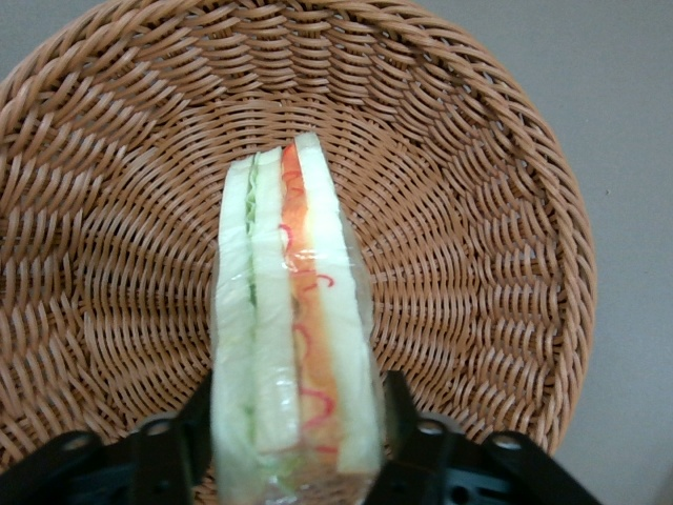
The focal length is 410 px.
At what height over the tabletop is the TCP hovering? 7.4 cm
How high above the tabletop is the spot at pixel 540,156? 6.1 cm
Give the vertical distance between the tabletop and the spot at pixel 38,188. 3.5 cm
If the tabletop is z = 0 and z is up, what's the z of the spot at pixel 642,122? 0.0 cm
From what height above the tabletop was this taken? 23.3 cm
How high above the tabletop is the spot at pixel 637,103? 0.0 cm
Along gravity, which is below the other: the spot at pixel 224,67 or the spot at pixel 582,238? The spot at pixel 224,67
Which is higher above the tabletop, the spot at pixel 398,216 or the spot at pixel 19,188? The spot at pixel 19,188
